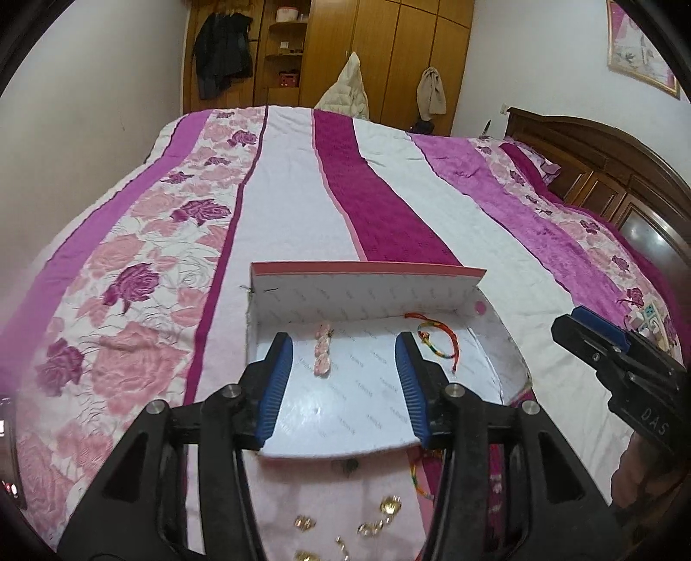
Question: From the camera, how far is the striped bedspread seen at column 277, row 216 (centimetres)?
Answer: 47.5

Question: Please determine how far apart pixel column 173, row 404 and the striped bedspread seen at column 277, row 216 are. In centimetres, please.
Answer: 36.7

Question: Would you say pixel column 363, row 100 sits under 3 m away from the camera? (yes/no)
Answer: Yes

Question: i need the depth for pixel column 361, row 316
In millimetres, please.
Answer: 315

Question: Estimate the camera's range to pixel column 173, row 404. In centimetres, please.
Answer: 19.2

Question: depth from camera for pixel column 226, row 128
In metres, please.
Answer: 0.858

